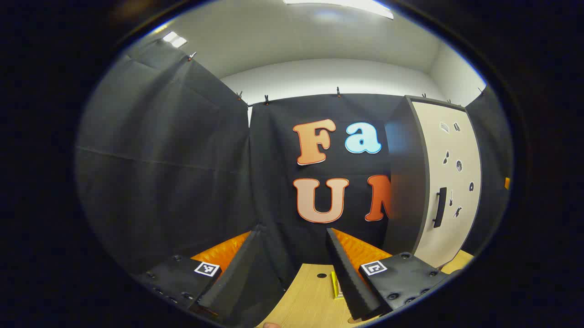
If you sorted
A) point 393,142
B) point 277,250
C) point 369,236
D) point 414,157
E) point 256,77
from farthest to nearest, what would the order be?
point 256,77 > point 277,250 > point 369,236 > point 393,142 > point 414,157

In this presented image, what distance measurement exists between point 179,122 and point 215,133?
23.6 cm

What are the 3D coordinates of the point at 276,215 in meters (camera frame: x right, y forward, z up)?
(-0.093, 0.862, -0.346)

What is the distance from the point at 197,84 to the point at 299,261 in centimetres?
127.9

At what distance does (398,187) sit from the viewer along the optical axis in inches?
19.12

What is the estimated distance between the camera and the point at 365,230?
2.195 ft

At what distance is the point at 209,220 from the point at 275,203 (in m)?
0.436

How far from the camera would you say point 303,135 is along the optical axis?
908mm

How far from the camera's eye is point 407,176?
405mm

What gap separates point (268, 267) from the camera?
72.6 centimetres

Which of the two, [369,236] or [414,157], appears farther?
[369,236]

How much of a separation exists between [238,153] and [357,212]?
79.1 cm

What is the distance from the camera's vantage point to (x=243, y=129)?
0.932 metres

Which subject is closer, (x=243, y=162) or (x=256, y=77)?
(x=243, y=162)

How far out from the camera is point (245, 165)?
0.893 meters

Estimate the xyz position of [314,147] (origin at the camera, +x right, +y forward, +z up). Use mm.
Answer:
(139, 871, 133)

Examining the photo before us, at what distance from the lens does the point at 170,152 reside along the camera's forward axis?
0.387 metres

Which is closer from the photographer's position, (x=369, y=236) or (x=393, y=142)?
(x=393, y=142)

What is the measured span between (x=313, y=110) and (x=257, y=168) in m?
0.591

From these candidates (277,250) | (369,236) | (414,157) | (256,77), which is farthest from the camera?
(256,77)

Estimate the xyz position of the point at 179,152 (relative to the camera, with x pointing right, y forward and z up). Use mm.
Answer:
(-426, 433, 59)

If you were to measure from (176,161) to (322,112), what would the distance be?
900mm

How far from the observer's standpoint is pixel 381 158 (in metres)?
0.730
